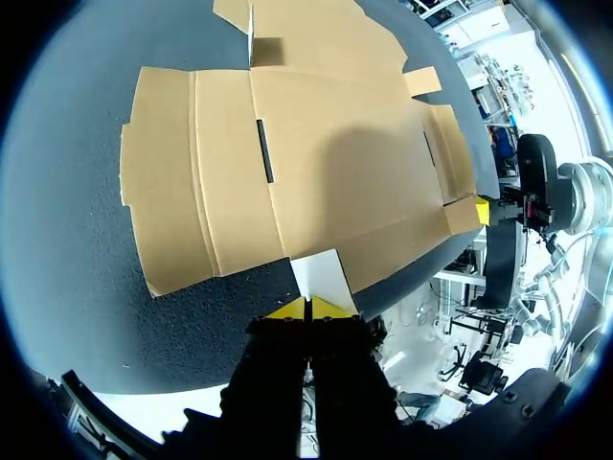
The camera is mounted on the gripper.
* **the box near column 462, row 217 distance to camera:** 18 cm
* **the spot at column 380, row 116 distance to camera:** 16 cm
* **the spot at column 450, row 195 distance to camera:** 21 cm
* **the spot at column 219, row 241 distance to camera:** 11 cm
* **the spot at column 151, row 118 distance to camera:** 8 cm
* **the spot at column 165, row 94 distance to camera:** 9 cm
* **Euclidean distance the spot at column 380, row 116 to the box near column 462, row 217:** 14 cm
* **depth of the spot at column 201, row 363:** 10 cm
